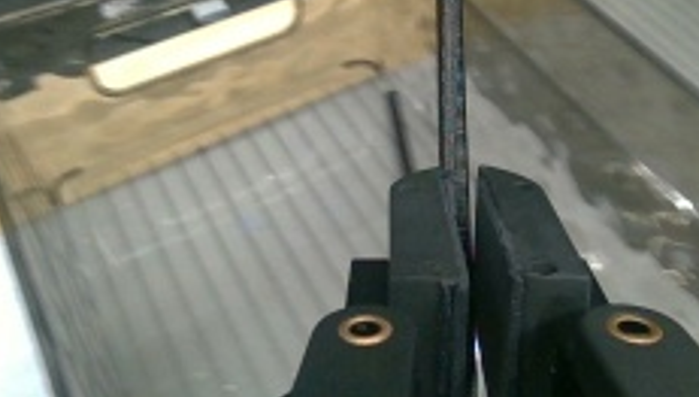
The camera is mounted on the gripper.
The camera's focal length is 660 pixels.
1. Estimate, in the real 3D scene, the distance from the spot at pixel (31, 174) to the spot at pixel (55, 286). No need to be exact.
About 8 cm.
2. Determine the distance from the spot at pixel (55, 346) to the spot at pixel (515, 286). No need to be exact.
approx 11 cm
3. Tell me: the spot at pixel (31, 174) or the spot at pixel (55, 346), which is nearer the camera?
The spot at pixel (55, 346) sits closer.
4. I want to know how far the spot at pixel (186, 292) is from the camera. No need to be exact.
Looks like 24 cm.
5. Give the 3D distance separating the spot at pixel (186, 292) and the spot at pixel (370, 53). No need to be exact.
My estimate is 13 cm.
6. I'd like to know which is nearer the camera: the spot at pixel (55, 286) or the spot at pixel (515, 286).
The spot at pixel (515, 286) is closer to the camera.
